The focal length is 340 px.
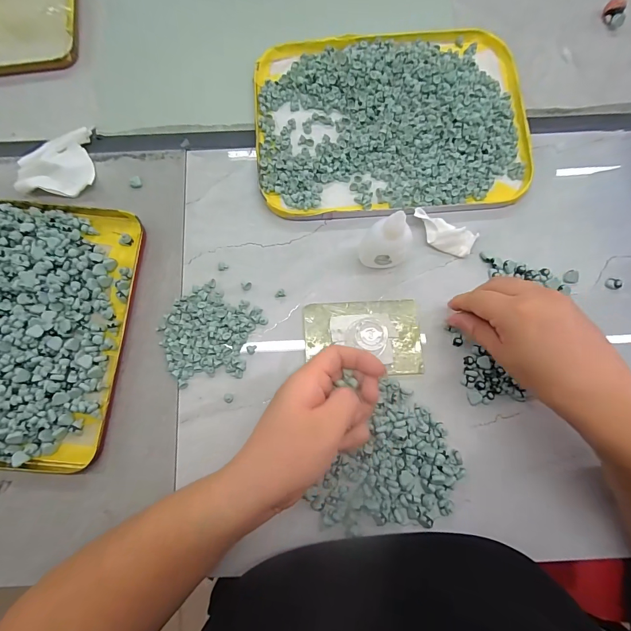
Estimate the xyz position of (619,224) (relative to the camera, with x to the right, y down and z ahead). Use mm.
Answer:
(302, -90, 340)

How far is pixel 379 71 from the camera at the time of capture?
1.157 ft

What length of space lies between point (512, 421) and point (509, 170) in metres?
0.246

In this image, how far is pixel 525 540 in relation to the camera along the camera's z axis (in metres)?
0.283

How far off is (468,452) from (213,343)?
0.805 ft

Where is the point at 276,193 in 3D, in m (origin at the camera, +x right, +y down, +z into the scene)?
(-0.039, -0.122, 0.343)

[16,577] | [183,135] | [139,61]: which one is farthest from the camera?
[139,61]

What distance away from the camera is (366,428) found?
24.9 centimetres

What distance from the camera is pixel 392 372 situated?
0.307m

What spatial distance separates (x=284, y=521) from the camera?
0.294 metres

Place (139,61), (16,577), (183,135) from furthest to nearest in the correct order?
(139,61) > (183,135) > (16,577)

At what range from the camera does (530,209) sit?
34.3 centimetres

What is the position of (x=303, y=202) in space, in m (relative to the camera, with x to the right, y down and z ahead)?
(-0.012, -0.112, 0.339)

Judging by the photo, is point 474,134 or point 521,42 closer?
point 474,134

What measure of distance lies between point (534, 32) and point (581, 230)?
24.1 cm

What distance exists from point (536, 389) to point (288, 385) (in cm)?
16.8

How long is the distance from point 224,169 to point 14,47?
29.3 centimetres

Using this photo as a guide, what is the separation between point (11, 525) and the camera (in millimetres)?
294

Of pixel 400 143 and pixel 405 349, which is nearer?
pixel 405 349

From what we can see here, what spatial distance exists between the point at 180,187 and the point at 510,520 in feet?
1.428

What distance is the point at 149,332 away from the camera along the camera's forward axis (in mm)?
318

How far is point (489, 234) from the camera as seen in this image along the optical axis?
337 millimetres
